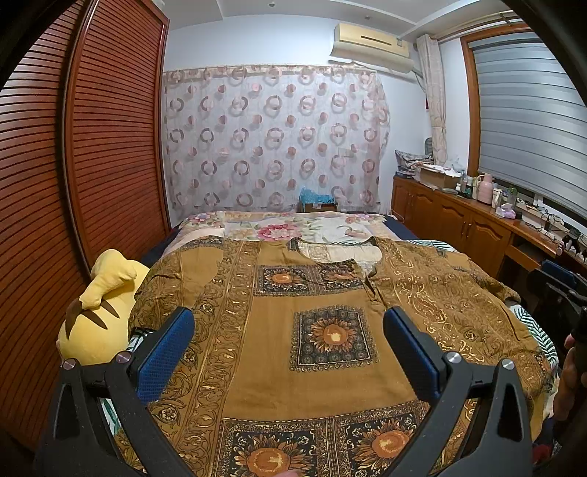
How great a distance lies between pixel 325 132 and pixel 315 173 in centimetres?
42.6

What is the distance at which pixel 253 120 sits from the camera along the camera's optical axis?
1.85 metres

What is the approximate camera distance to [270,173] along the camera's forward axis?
2080 millimetres

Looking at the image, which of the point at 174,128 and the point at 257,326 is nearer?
the point at 257,326

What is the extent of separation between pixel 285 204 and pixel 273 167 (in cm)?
38.5

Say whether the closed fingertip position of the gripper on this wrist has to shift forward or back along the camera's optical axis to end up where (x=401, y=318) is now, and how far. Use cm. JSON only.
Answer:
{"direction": "back", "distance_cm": 4.1}

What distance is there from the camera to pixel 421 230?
5.923 ft

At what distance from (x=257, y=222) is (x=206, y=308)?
1167 millimetres

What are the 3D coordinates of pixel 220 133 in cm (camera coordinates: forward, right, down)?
(185.9, -62.5, -104.8)

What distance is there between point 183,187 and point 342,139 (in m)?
1.63

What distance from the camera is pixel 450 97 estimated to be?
143.4 cm

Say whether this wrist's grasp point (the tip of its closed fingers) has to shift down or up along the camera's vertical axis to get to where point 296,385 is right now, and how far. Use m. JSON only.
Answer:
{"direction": "down", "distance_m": 0.104}

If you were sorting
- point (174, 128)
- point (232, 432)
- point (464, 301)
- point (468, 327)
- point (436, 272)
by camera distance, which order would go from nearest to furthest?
point (232, 432)
point (468, 327)
point (464, 301)
point (436, 272)
point (174, 128)

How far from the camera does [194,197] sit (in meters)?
2.08

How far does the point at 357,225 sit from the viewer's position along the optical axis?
1.40 metres

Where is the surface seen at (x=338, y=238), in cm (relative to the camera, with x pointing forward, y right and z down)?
(122.9, 27.5, -4.5)

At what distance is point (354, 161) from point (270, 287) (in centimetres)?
206.1

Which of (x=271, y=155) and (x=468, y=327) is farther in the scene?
(x=271, y=155)

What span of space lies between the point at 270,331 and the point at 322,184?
6.771 ft

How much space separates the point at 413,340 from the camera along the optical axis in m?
0.08

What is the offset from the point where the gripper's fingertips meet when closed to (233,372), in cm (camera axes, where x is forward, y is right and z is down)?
(7.8, -5.7, 9.8)

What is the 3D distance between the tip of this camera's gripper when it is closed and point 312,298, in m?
0.20

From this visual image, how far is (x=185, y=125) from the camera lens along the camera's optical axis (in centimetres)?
176.8

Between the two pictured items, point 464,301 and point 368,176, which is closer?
point 464,301

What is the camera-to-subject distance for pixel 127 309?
0.45 meters

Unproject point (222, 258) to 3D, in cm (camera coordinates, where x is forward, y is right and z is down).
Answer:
(39.7, -11.8, 2.2)

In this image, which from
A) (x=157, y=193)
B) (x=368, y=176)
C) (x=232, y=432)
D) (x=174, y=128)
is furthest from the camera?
(x=368, y=176)
